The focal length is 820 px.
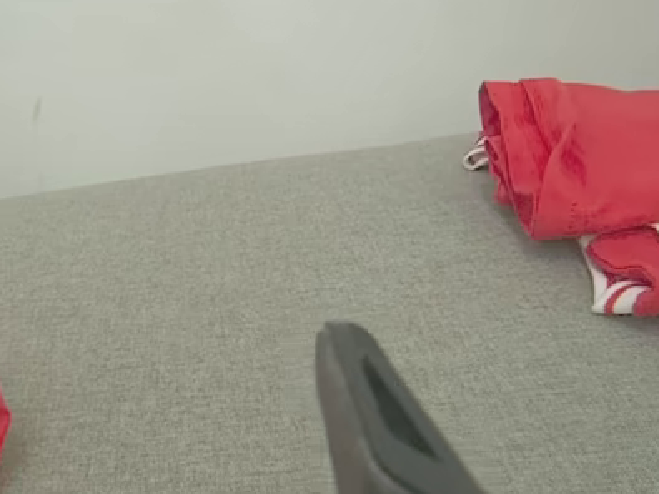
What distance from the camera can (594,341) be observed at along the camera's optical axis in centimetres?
30.0

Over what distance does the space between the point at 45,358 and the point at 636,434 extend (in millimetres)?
205

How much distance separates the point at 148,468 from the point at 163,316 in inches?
3.29

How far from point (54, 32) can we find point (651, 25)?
1.387 feet

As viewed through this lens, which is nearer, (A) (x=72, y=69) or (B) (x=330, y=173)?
(B) (x=330, y=173)

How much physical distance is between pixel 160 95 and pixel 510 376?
15.73 inches

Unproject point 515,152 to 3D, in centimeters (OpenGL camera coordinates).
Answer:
(7.8, 4.0, -37.5)

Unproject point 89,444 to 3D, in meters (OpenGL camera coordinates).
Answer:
(-0.079, -0.065, -0.255)

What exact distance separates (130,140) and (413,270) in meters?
0.340

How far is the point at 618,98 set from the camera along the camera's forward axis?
40.5cm

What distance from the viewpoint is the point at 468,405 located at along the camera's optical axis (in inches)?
10.73

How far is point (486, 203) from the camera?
1.304 ft

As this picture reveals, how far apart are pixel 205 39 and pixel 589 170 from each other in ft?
1.084

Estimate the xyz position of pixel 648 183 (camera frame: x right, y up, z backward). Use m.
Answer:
(0.119, 0.023, -0.336)

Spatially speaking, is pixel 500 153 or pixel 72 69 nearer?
pixel 500 153

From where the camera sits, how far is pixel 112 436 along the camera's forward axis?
0.851 ft

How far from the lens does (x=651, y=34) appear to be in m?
0.635

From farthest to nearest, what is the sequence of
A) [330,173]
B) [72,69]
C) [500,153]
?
[72,69] > [330,173] > [500,153]

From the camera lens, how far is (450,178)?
1.403 ft

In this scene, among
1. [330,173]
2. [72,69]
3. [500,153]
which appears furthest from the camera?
[72,69]

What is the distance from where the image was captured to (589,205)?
0.330 metres

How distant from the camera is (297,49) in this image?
60.1cm
